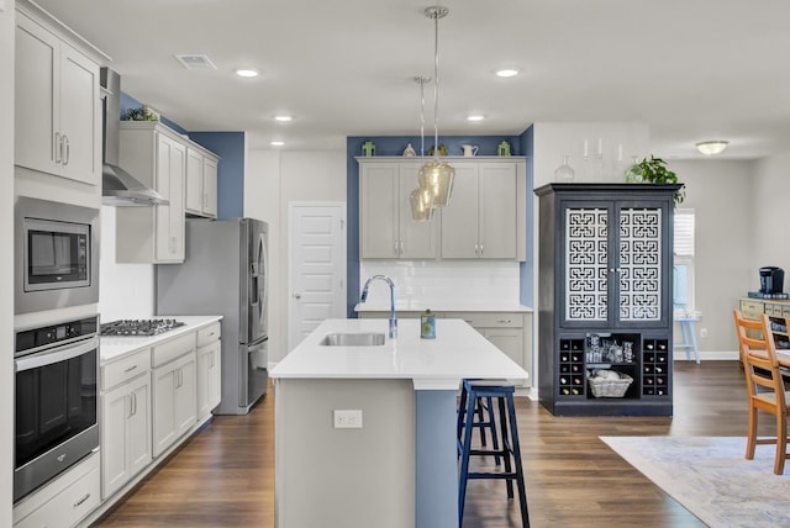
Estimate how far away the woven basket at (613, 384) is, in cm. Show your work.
Opposite edges: (587, 380), (633, 380)
Actual span ≈ 40.2 cm
Span in the image = 633 - 587 = 46 px
Focal length ≈ 620 px
Distance from the camera = focal length × actual span / span in the image = 620 × 40.2 / 46 = 541.8 cm
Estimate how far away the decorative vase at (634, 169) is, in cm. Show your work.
Opposite edges: (634, 156), (633, 183)
Actual span ≈ 24.4 cm
Span in the image = √((634 - 633)² + (183 - 156)²) = 27 px
Distance from the camera = focal length × actual span / span in the image = 620 × 24.4 / 27 = 560.3 cm
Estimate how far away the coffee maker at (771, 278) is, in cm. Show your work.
Opposite edges: (771, 266), (771, 294)
Actual span ≈ 33.5 cm
Span in the image = 294 - 266 = 28 px
Distance from the camera = focal length × actual span / span in the image = 620 × 33.5 / 28 = 741.8 cm
